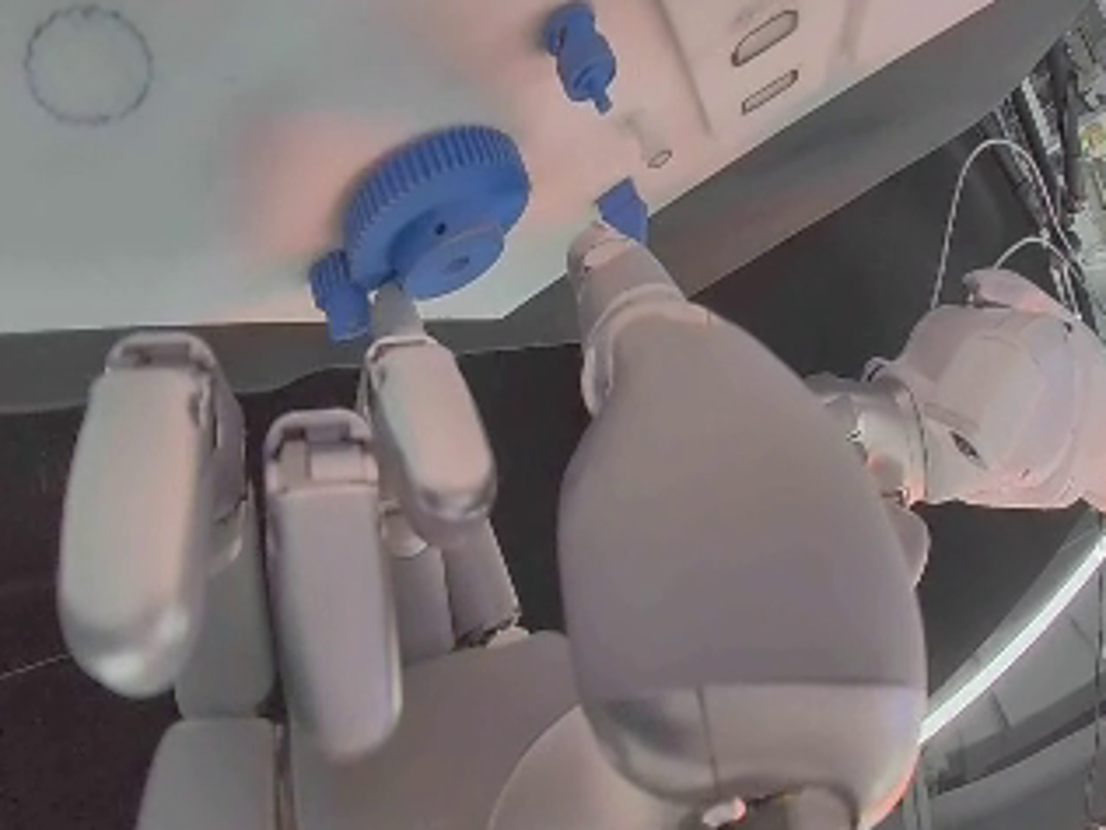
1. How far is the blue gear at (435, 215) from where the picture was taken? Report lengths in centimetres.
12.9 cm
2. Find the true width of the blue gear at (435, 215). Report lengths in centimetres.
5.6 cm
